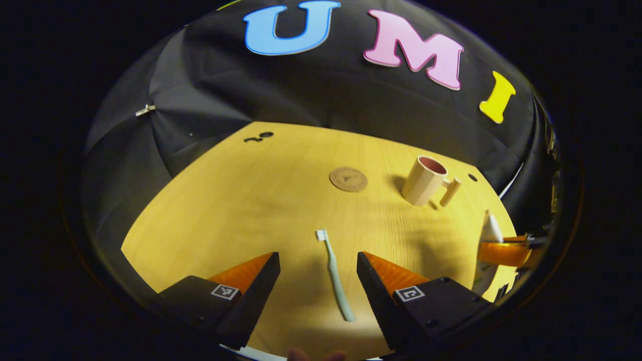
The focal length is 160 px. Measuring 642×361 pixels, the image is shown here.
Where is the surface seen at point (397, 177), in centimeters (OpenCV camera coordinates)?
(20.9, -1.8, 39.8)

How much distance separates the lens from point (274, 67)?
0.393 metres

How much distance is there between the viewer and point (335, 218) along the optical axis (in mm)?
286

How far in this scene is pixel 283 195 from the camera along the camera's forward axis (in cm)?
32.2

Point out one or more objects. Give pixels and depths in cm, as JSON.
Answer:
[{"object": "pale green toothbrush", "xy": [335, 276], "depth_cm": 19.5}]

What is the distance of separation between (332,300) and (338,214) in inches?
6.89

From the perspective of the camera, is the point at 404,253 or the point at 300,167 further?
the point at 300,167

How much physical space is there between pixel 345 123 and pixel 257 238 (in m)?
0.531

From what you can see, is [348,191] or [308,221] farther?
[348,191]

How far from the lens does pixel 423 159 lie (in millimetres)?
315

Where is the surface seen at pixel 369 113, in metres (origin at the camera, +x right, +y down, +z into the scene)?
(0.177, -0.285, 0.506)

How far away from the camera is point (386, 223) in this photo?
0.282m

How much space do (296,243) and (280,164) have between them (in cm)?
24.2

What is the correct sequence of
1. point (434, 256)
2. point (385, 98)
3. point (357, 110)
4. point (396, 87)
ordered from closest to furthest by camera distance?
point (434, 256) → point (396, 87) → point (385, 98) → point (357, 110)

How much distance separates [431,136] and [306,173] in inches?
20.84

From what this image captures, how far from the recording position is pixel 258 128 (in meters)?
0.582

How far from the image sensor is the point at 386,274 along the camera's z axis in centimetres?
9.9

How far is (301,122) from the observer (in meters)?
0.596
